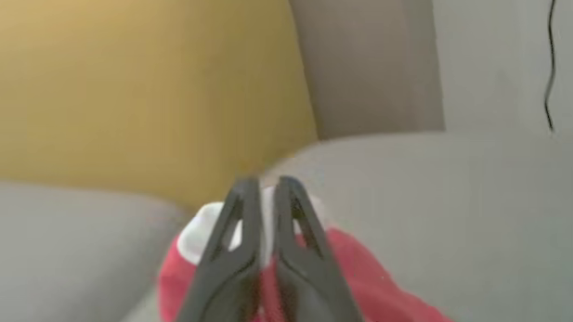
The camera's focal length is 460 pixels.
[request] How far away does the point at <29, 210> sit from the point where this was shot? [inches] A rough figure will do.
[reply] 27 inches
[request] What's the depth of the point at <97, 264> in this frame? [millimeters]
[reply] 532 millimeters
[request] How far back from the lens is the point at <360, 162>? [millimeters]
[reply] 536 millimeters
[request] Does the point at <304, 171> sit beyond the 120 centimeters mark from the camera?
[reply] nope
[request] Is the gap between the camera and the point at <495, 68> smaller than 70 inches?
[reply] yep
